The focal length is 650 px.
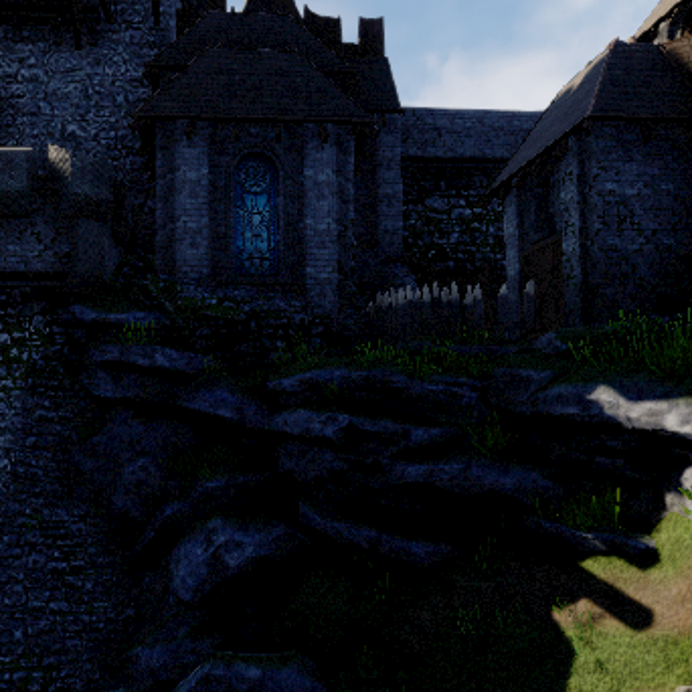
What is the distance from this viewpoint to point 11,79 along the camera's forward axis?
78.1 ft

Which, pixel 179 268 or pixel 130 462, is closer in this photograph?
pixel 130 462

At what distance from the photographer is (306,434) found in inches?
571

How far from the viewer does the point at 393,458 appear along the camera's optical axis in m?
13.7

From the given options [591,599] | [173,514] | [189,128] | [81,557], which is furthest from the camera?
[189,128]

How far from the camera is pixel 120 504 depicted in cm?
1702

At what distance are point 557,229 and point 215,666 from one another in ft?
50.5

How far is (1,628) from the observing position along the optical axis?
1685cm

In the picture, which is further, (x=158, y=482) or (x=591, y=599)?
(x=158, y=482)

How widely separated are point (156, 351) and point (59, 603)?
7525mm

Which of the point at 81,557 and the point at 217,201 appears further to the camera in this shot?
the point at 217,201

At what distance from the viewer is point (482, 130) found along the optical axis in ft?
111

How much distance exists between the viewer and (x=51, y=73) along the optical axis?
24.1 metres

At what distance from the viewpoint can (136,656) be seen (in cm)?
1521

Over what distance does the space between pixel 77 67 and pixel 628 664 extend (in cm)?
2558

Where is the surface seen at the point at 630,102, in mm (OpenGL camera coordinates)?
(7524, 6524, -18199)

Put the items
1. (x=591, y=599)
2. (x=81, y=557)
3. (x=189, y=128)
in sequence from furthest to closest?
(x=189, y=128) → (x=81, y=557) → (x=591, y=599)

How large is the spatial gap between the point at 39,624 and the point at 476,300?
14.8 meters

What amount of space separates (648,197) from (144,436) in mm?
15146

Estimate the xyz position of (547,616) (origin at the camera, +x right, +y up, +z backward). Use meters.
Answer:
(3.41, -4.67, -11.37)

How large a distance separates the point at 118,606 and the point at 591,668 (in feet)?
41.2

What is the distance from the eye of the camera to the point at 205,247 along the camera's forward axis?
61.9 ft

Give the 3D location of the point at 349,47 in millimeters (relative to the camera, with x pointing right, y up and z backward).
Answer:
(-13, 13049, -28769)
